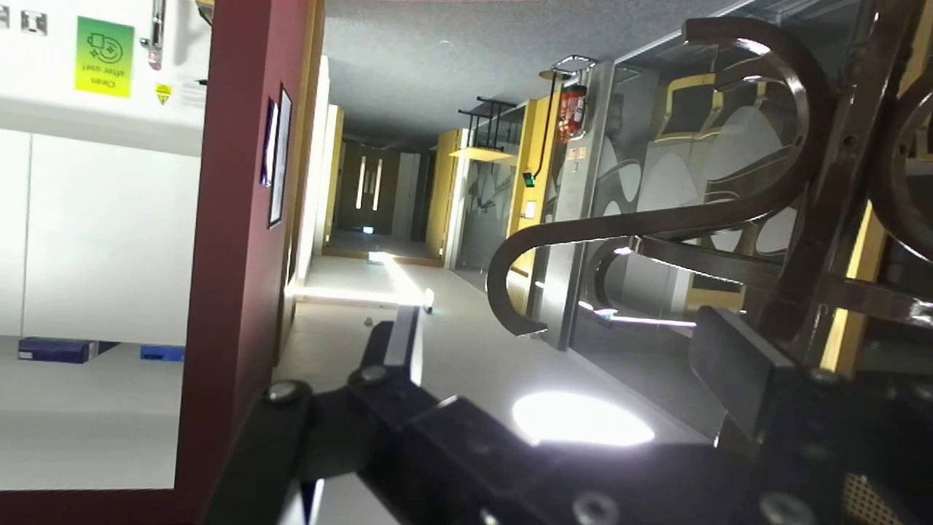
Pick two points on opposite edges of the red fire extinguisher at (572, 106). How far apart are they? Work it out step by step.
Actual size ≈ 59.2 cm
Opposite edges: (568, 141), (575, 84)
Size in the image = √((575 − 568)² + (141 − 84)²) = 57 px
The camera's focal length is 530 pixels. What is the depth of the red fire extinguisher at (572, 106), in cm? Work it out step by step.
Depth = focal length × actual size / size in the image = 530 × 59.2 / 57 = 550.5 cm
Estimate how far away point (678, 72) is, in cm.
449.6
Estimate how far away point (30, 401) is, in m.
2.210
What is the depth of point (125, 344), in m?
2.339
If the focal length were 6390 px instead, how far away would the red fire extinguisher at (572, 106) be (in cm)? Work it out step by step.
Depth = focal length × actual size / size in the image = 6390 × 59.2 / 57 = 6636.6 cm
